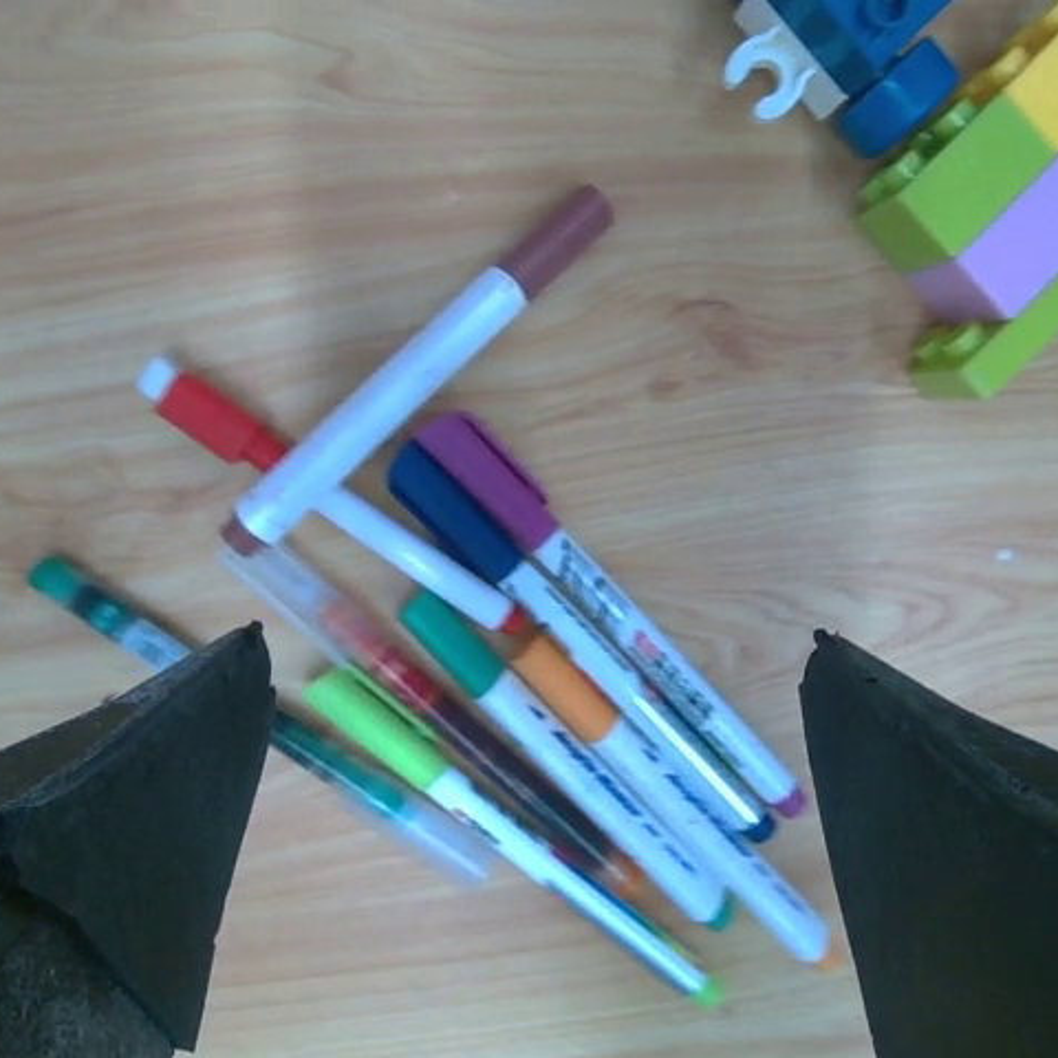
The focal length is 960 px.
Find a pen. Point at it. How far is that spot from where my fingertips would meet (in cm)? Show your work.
Where the fingertips would meet: pixel (539, 649), depth ≈ 14.9 cm
Pen: pixel (340, 695), depth ≈ 24.3 cm
Ahead = object depth − fingertip depth = 24.3 − 14.9 = 9.4 cm
Right of the fingertips ≈ -5.2 cm
Down from the fingertips ≈ 2.3 cm
Straight-line distance = √(ahead² + right² + down²) = √(9.4² + (-5.2)² + 2.3²) = 11.0 cm
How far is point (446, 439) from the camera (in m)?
0.23
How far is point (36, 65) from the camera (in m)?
0.23
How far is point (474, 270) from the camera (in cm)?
24.0
